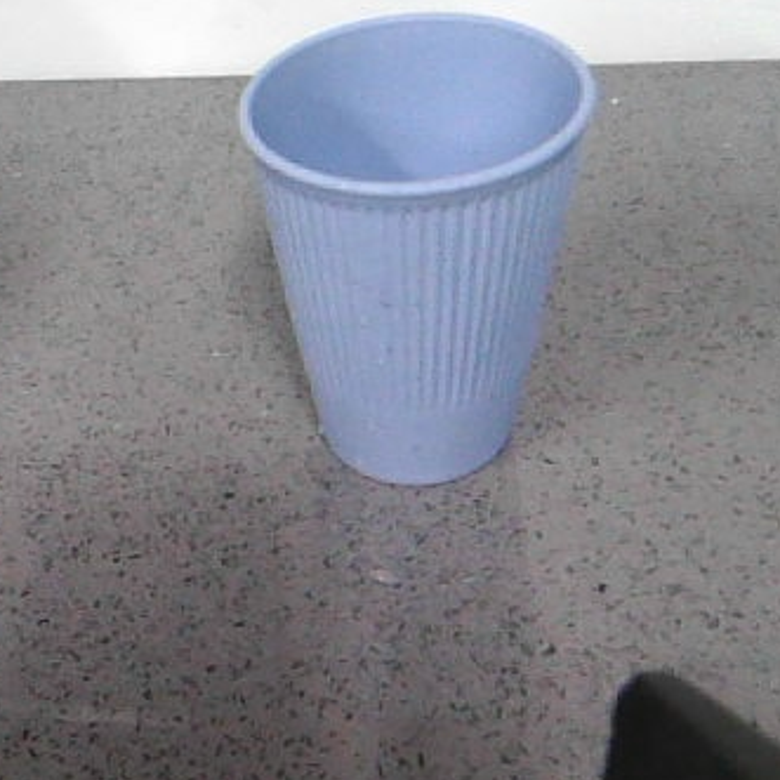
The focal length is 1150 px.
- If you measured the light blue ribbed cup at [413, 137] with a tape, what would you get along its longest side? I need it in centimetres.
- I make the light blue ribbed cup at [413, 137] about 11.8 cm.
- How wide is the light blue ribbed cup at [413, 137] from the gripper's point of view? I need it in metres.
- Probably around 0.071 m.
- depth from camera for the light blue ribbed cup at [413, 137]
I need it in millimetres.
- Approximately 315 mm.
